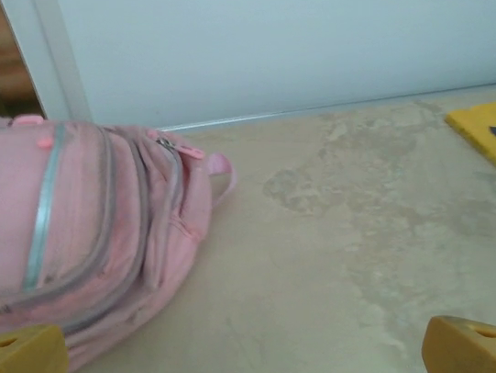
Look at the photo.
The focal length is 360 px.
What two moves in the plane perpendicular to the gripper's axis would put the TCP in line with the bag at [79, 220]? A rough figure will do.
left by 13 centimetres, then down by 7 centimetres
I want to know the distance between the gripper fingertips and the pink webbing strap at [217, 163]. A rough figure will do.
33 centimetres
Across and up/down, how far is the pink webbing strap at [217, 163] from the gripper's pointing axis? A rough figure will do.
left by 3 centimetres, then down by 6 centimetres
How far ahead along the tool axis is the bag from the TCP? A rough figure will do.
19 centimetres
